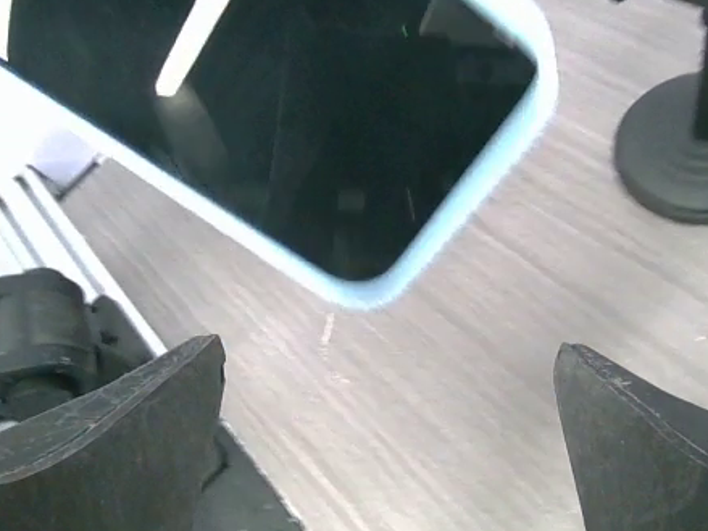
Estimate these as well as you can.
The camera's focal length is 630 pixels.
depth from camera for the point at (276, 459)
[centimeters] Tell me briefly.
From where the picture was taken, the point at (276, 459) is about 42.6 centimeters away.
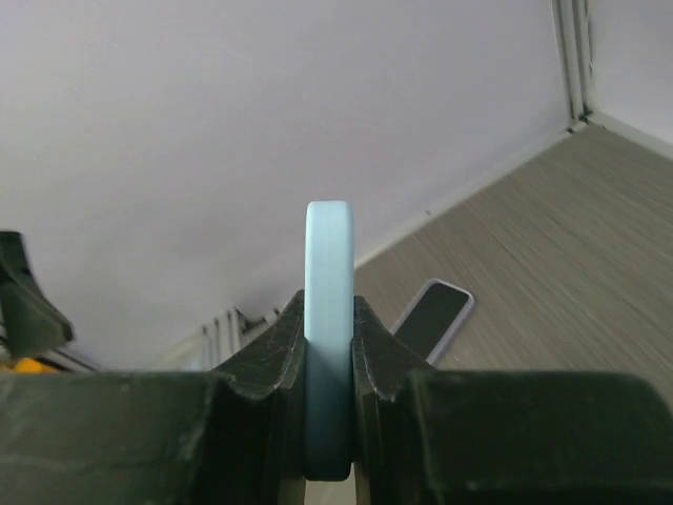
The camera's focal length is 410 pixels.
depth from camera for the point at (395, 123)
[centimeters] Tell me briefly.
From where the picture was taken, the point at (395, 123) is about 65.2 centimeters away.
